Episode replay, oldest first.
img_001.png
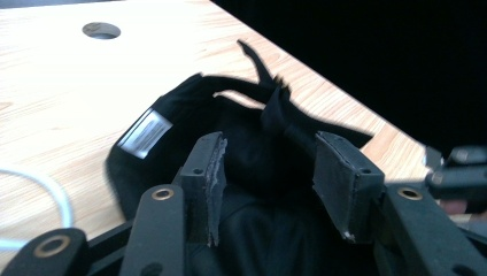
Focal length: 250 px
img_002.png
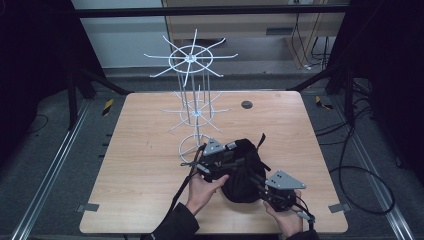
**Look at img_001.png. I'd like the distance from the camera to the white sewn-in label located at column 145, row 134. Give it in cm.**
approximately 17.0 cm

